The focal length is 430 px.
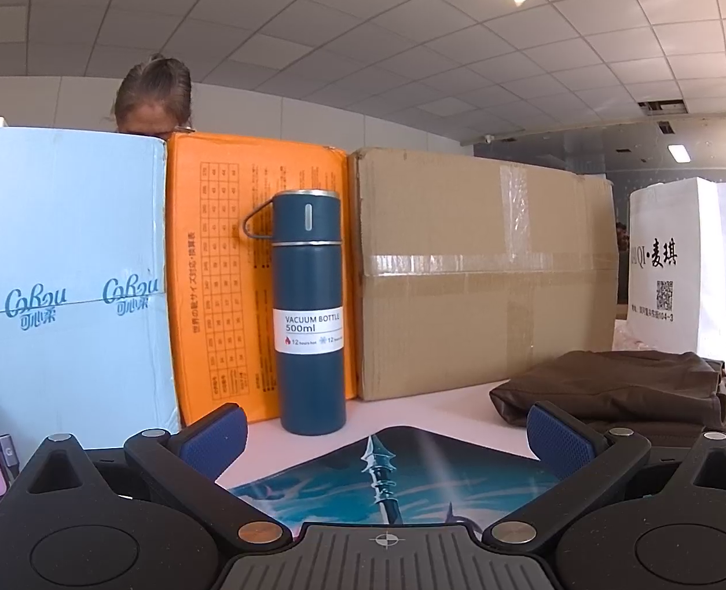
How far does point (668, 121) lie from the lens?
3.83 m

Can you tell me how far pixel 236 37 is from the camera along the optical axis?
2.92 m

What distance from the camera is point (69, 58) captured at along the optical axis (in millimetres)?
2598

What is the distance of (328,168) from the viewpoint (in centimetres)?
46.3

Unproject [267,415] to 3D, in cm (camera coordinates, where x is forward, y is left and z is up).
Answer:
(43.1, 10.0, -12.4)

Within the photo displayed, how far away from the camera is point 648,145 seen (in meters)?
4.45

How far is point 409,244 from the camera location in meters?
0.47

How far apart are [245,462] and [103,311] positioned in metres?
0.17

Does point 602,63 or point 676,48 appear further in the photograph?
point 602,63

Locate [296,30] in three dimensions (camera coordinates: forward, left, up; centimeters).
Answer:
(289.7, 54.8, 205.3)

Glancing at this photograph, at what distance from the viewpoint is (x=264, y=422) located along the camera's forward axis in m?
0.42

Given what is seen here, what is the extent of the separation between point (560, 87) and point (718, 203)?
4.04 m

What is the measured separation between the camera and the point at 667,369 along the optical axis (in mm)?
362

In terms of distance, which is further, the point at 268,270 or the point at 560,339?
the point at 560,339

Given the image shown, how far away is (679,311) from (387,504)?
0.49 metres

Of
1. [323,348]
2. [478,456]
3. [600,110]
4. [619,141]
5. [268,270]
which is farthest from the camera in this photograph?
[619,141]

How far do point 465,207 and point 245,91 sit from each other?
4.25 metres

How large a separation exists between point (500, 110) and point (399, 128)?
1297 mm

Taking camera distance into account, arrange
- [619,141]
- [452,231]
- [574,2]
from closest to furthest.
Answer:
[452,231] → [574,2] → [619,141]

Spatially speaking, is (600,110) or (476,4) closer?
(476,4)

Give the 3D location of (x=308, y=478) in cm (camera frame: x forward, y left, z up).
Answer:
(30.5, 4.2, -13.8)

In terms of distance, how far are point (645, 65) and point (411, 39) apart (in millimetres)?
2103

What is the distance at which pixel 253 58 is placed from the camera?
130.71 inches
